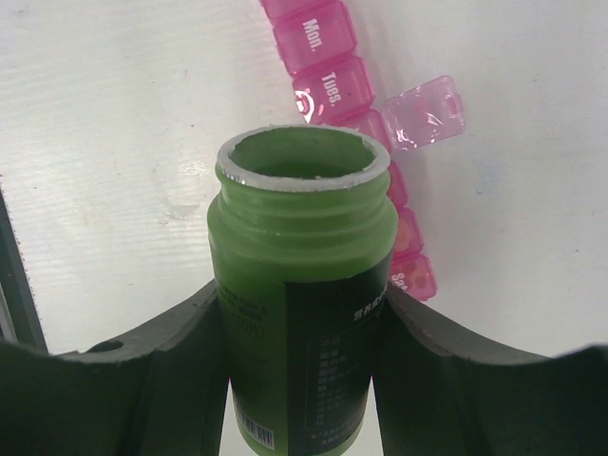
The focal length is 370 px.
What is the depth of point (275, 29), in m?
0.19
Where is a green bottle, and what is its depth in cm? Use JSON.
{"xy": [302, 216], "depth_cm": 7.6}
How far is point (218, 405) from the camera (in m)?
0.11
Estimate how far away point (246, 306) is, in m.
0.09
